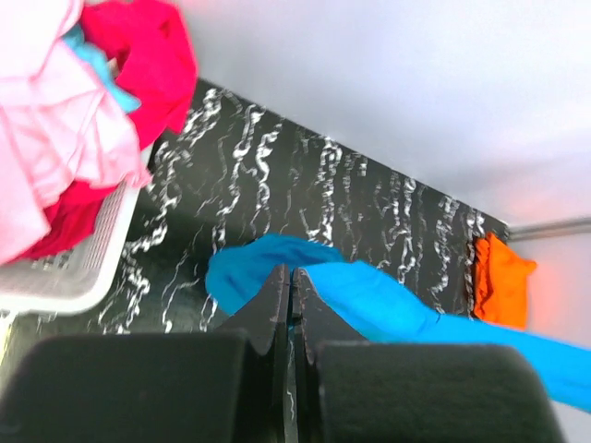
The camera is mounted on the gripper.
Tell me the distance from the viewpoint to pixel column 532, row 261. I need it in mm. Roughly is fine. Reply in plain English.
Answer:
About 934 millimetres from the camera.
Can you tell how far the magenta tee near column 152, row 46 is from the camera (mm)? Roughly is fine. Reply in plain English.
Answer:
The depth is 394 millimetres.
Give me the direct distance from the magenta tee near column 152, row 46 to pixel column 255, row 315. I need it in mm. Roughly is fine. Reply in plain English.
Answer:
Estimated: 404 millimetres.
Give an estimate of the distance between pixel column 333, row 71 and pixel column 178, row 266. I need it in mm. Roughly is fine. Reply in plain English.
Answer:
approx 352 millimetres
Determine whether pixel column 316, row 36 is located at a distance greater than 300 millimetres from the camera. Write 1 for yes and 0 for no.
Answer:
1
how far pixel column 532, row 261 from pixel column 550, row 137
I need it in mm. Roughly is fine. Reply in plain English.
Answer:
About 477 millimetres apart.
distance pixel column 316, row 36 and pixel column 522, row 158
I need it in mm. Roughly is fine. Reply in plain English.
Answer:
Around 448 millimetres, point to point.
